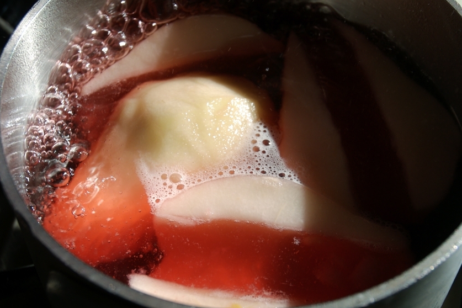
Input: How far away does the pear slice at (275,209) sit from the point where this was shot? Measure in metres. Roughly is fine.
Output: Maybe 0.24 m.
